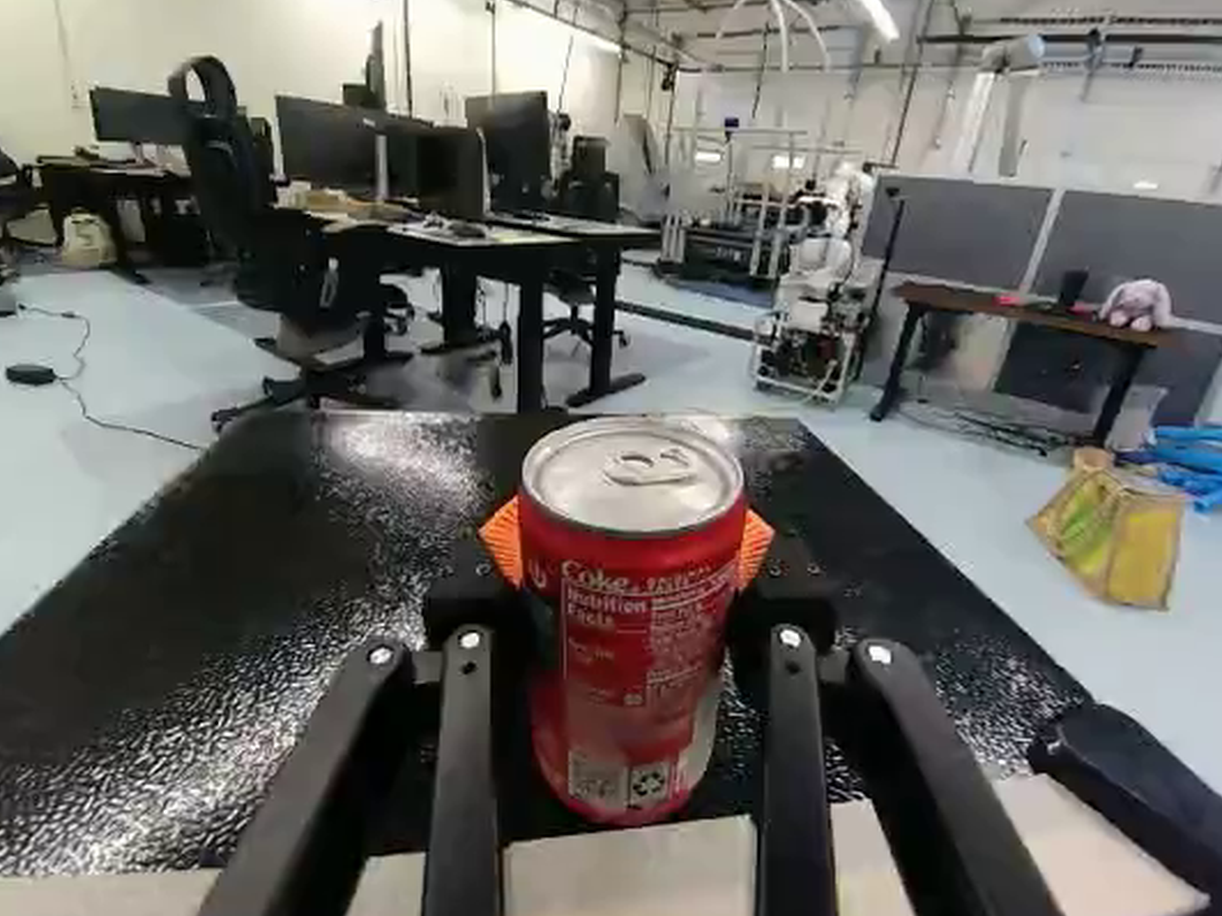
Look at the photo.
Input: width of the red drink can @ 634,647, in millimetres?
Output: 45 mm
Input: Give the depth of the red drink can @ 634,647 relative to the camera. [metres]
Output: 0.129 m
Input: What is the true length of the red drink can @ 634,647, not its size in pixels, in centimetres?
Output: 11.6 cm
